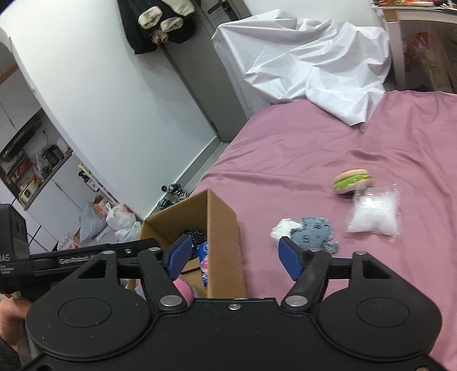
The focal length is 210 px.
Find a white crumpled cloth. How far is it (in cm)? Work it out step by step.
Location: (284, 228)
Endpoints: (273, 239), (294, 221)
Size in pixels = √((294 − 273)² + (239 − 221)²) = 28 px
Real size ≈ 3.9 cm
Depth = focal length × real size / size in pixels = 210 × 3.9 / 28 = 29.2 cm
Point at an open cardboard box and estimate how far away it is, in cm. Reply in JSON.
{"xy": [223, 228], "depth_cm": 29.5}
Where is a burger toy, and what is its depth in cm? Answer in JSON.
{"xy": [353, 180], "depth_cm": 26.3}
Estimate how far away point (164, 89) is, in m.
1.364
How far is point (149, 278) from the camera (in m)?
0.067
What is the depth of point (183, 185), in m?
1.538
